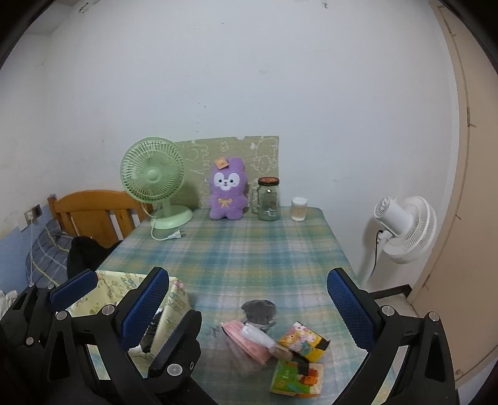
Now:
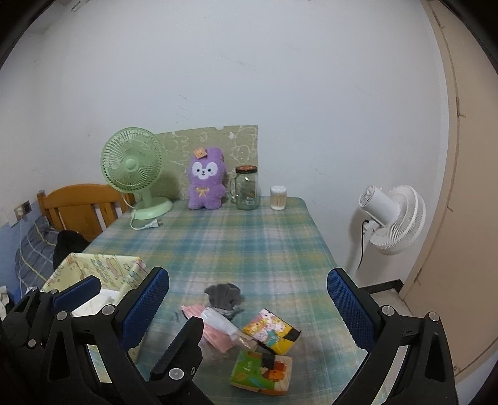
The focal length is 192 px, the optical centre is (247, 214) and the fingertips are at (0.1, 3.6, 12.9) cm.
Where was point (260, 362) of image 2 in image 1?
[296, 370]
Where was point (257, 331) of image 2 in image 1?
[292, 343]
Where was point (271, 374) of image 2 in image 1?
[306, 380]
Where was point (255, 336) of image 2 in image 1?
[290, 347]
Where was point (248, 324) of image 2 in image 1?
[283, 336]
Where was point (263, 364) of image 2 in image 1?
[299, 372]
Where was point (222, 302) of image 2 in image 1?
[259, 318]
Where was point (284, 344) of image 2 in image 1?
[316, 353]
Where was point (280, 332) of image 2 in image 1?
[312, 342]
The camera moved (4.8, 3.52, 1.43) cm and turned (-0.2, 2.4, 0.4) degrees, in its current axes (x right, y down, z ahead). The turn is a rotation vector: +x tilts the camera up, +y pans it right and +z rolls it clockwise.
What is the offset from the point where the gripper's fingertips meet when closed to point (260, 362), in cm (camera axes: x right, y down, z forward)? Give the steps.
Same point in image 1: (296, 370)
Lens distortion: too large to triangulate
Depth ≈ 19.2 cm
Right of the camera ≈ 1.6 cm
Down from the camera ≈ 18.9 cm
From the fingertips = (right, down, depth) - fingertips = (1.6, 18.9, 19.2) - (0.1, 3.6, 12.9) = (1.5, 15.3, 6.3) cm
Between the fingers? no
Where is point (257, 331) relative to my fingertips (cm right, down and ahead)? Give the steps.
Same point in image 1: (292, 343)
Lens distortion: too large to triangulate
Depth ≈ 23.5 cm
Right of the camera ≈ 1.4 cm
Down from the camera ≈ 16.6 cm
From the fingertips = (right, down, depth) - fingertips = (1.4, 16.6, 23.5) - (0.1, 3.6, 12.9) = (1.3, 13.0, 10.6) cm
Between the fingers? no
